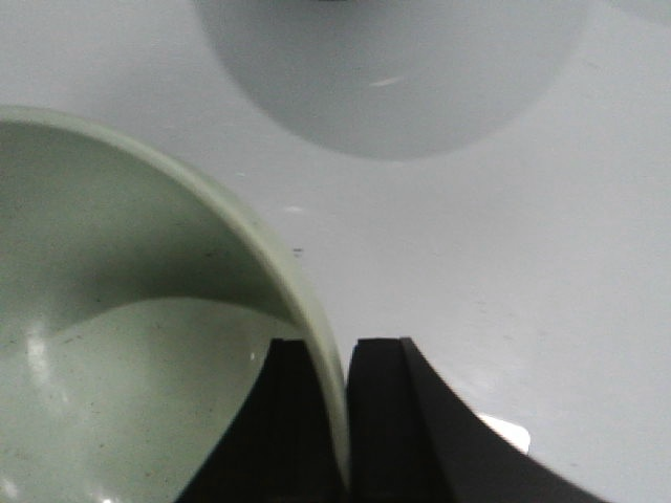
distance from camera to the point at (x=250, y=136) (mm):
234
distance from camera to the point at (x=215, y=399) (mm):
156
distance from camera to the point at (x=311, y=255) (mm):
230
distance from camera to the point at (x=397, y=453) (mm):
79
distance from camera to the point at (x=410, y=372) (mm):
98
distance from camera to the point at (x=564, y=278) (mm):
217
